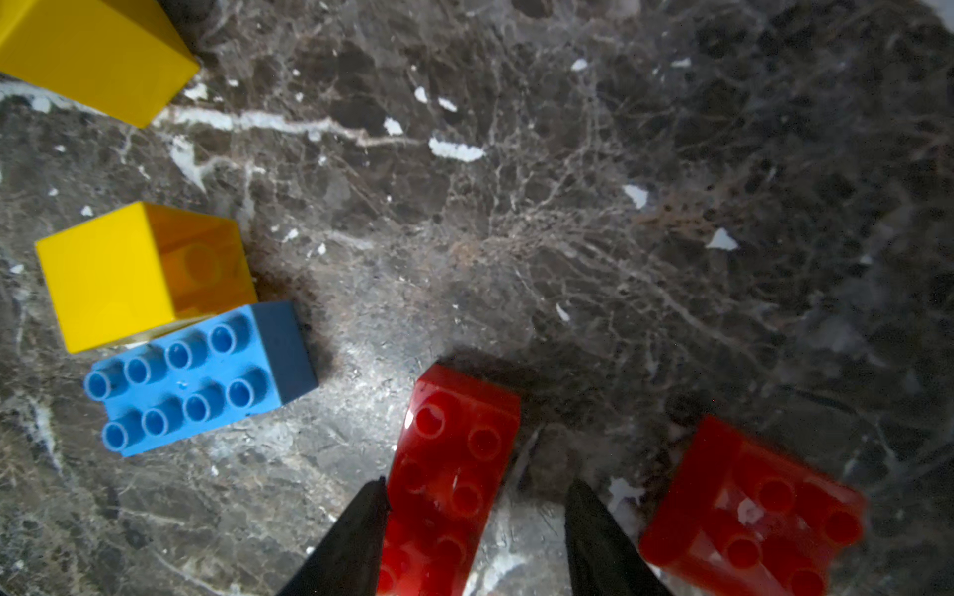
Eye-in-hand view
how much sideways and how much vertical for the gripper to target the blue brick at (201,376)
Roughly is fine.
left 87 mm, then up 22 mm

Does the yellow brick at (139,273) appear on the left or right relative to the tool tip?
left

teleop check: sideways distance from claw to the red lego brick at (453,465)? Roughly is fine.
left 6 mm

